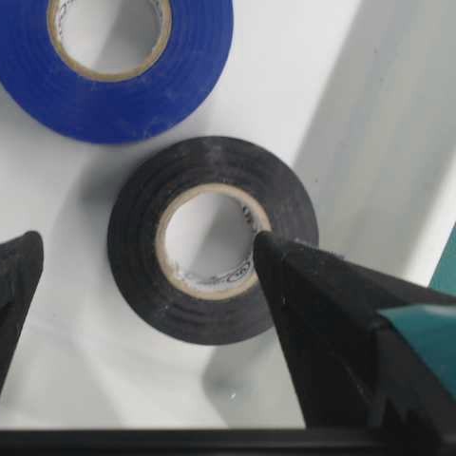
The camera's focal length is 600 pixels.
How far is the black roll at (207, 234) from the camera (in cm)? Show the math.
Real size ~ 6.5 cm
Opposite edges: (155, 327), (259, 145)
Apparent size = sqrt((259 - 155)**2 + (327 - 145)**2) = 210 px
Distance = focal length * real size / apparent size = 600 * 6.5 / 210 = 18.6 cm
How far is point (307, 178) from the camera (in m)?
0.208
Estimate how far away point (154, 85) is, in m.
0.182
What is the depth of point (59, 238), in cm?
20.4
